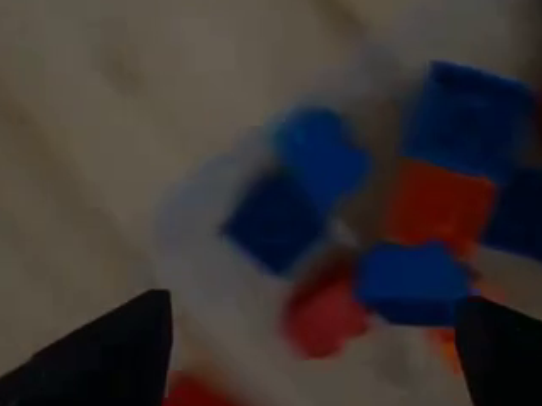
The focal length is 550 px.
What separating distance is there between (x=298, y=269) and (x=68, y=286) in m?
0.11

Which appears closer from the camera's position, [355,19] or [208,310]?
[355,19]

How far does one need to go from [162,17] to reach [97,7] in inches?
1.13

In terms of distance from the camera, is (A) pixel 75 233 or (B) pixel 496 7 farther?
(A) pixel 75 233

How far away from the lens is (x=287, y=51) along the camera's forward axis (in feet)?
0.75

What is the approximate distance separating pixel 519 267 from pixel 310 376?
0.334 feet

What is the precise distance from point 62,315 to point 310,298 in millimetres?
127

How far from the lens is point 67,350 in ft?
0.25

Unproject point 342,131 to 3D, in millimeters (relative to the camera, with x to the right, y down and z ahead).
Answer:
(25, -25, 197)

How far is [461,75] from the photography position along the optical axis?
7.02 inches

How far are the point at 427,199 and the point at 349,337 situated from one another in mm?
59

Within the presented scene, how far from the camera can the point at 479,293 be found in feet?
0.75

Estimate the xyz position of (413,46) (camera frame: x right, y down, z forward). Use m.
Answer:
(0.057, -0.062, 0.222)

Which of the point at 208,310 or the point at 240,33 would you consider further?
the point at 208,310

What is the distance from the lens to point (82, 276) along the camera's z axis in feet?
0.84

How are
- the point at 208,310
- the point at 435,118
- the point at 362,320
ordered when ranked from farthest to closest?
the point at 208,310 > the point at 362,320 > the point at 435,118

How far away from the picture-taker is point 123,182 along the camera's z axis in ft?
0.81

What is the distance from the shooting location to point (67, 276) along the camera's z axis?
0.26 m

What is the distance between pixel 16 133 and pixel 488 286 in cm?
21.8

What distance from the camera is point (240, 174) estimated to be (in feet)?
0.78

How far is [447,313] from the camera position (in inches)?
7.85

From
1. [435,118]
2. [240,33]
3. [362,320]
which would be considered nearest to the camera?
[435,118]

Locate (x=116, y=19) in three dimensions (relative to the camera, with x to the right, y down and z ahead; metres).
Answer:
(-0.066, -0.078, 0.235)
